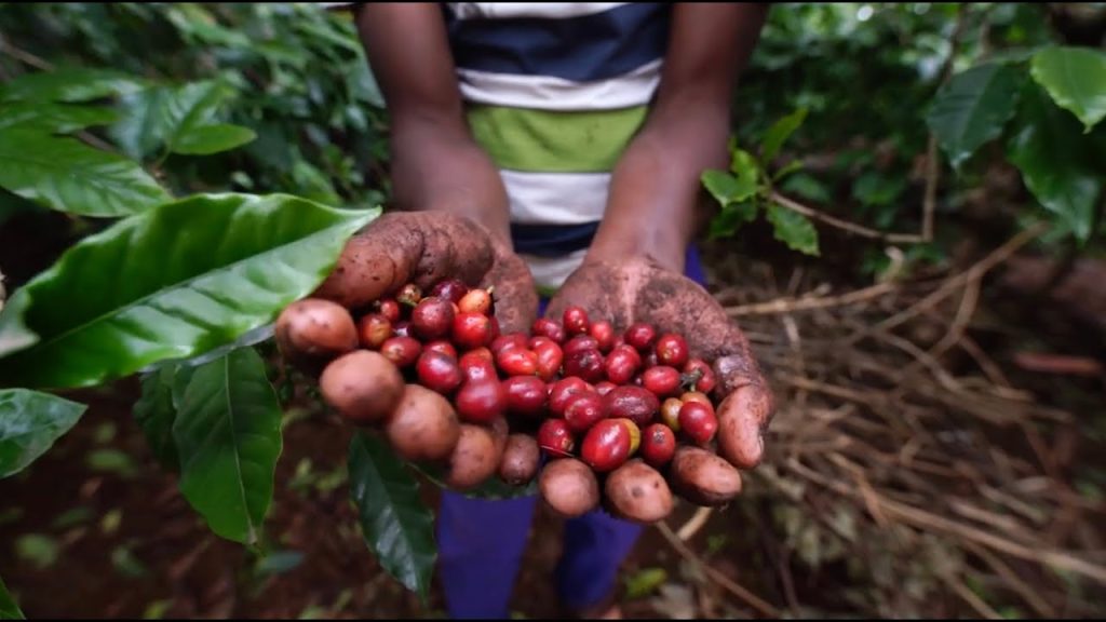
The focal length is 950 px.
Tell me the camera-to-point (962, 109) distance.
Roughly 25.9 in.
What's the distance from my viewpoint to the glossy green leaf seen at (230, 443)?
18.3 in.
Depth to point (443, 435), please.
I'd say 17.5 in.
